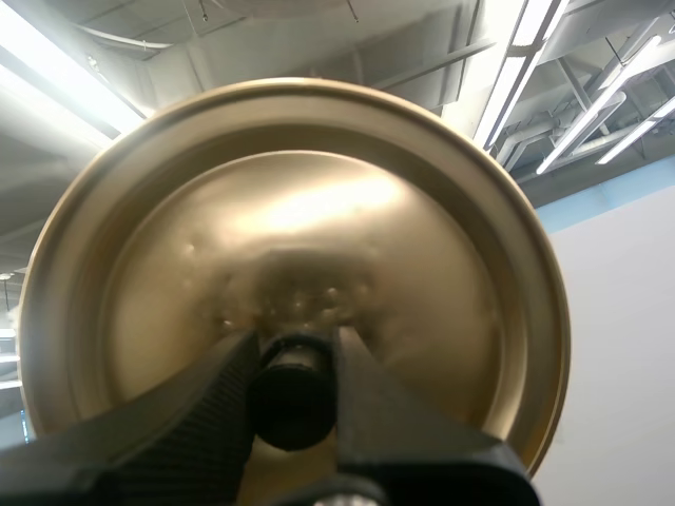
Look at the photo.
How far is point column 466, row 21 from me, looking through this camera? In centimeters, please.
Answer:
Close to 204.9 cm.
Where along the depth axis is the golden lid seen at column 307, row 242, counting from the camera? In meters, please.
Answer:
Roughly 0.141 m.
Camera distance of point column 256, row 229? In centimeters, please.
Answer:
Close to 14.1 cm.
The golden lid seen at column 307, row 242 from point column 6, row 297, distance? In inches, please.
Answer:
I'd say 176.2 in.
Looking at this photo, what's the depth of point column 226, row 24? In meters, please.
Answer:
Estimated at 2.033 m.
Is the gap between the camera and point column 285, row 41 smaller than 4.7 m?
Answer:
Yes.
